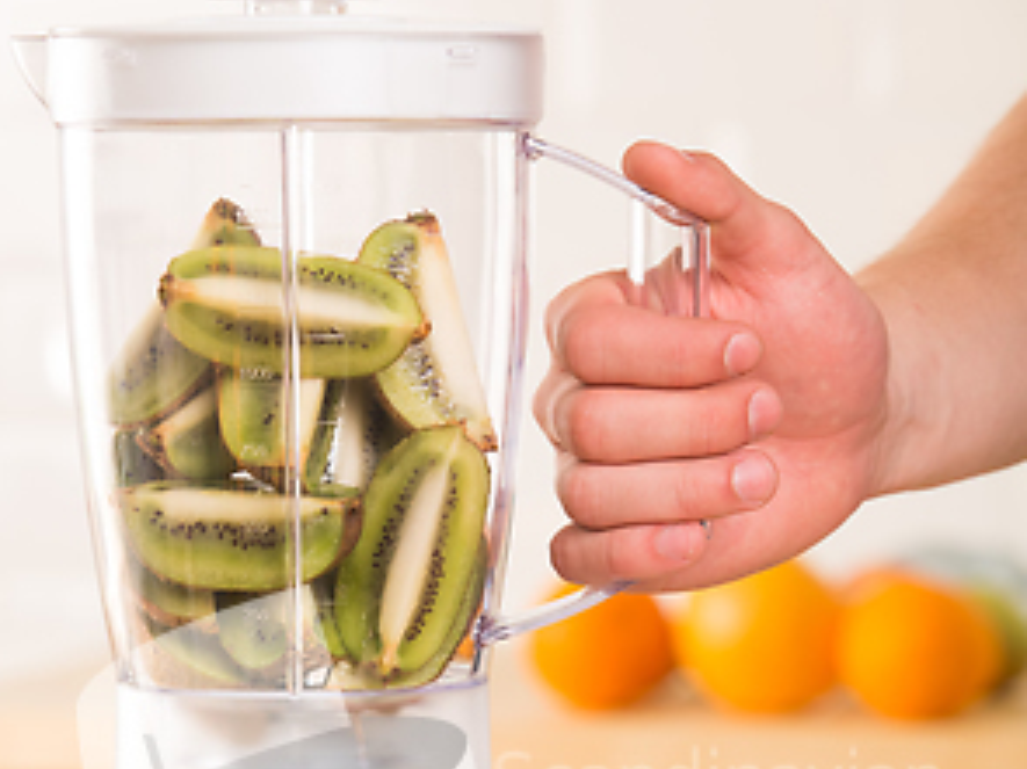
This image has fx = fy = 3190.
1. need width of the orange fruit at (x=764, y=638)
Give it in mm. Return JSON.
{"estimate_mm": 79}
2. How long is the sliced kiwi fruit in blender at (x=276, y=311), measured along its longest visible side (mm)? Return JSON.
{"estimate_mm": 67}
3. Measure the width of the sliced kiwi fruit in blender at (x=276, y=311) from the image. Give it in mm. Return JSON.
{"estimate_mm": 29}
4. Let me check the distance from the blender pitcher at (x=304, y=401) to the sliced kiwi fruit in blender at (x=276, y=311). Give it in mm. Return JSON.
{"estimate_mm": 24}
